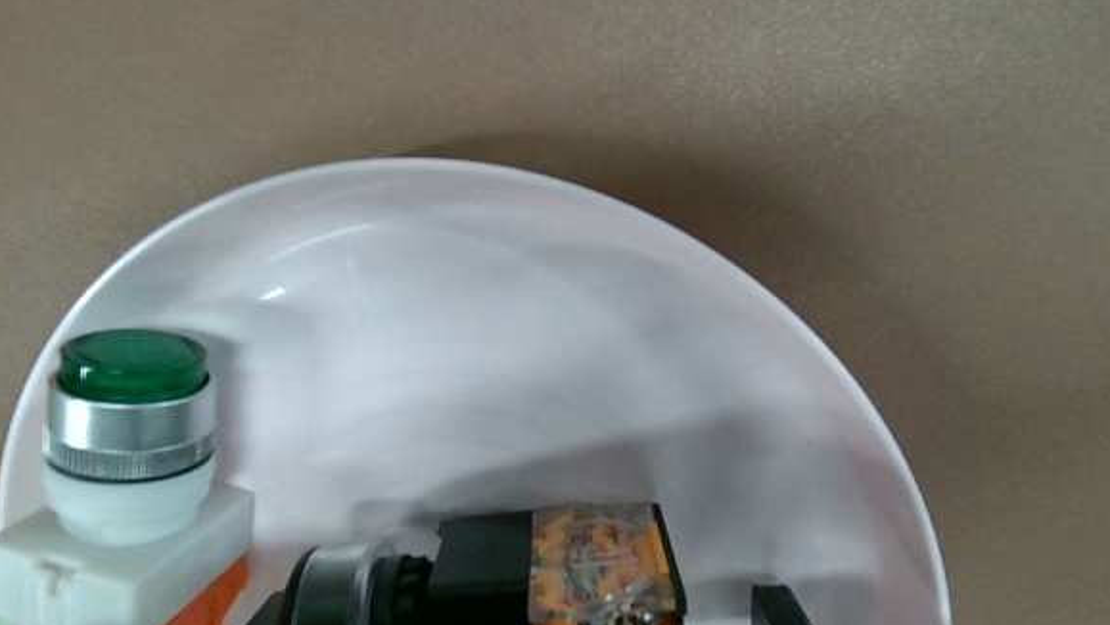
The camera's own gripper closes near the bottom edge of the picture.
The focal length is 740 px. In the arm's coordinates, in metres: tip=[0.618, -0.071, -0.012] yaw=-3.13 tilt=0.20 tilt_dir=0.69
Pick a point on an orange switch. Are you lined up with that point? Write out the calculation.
Orange switch: pixel (522, 624)
Spot straight below the gripper: (532, 600)
Error right in the image ~ 0.006 m
Error up in the image ~ 0.022 m, ignoring height (the point only appears below the landing spot because of the viewpoint)
Image right, in the arm's axes = (cos(yaw), sin(yaw)) = (cos(-3.13), sin(-3.13)) = (-1.000, -0.012)
Image up, in the arm's axes = (-sin(yaw), cos(yaw)) = (0.012, -1.000)
Move = error right * image right + error up * image up = 0.006 * (-1.000, -0.012) + 0.022 * (0.012, -1.000) = (-0.006, -0.022) m
Goal = tip + move = (0.618, -0.071) + (-0.006, -0.022) = (0.612, -0.093) m
Length of the move = sqrt((-0.006)**2 + (-0.022)**2) = 0.023 m
Lined up (within 0.02 m)? 0.023 >= 0.02, so no
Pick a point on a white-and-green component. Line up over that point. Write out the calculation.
White-and-green component: pixel (127, 501)
Spot straight below the gripper: (532, 600)
Error right in the image ~ -0.066 m
Error up in the image ~ 0.037 m
Image right, in the arm's axes = (cos(yaw), sin(yaw)) = (cos(-3.13), sin(-3.13)) = (-1.000, -0.012)
Image up, in the arm's axes = (-sin(yaw), cos(yaw)) = (0.012, -1.000)
Move = error right * image right + error up * image up = -0.066 * (-1.000, -0.012) + 0.037 * (0.012, -1.000) = (0.066, -0.036) m
Goal = tip + move = (0.618, -0.071) + (0.066, -0.036) = (0.684, -0.107) m
Length of the move = sqrt(0.066**2 + (-0.036)**2) = 0.075 m
Already lined up (within 0.02 m)? 0.075 >= 0.02, so no
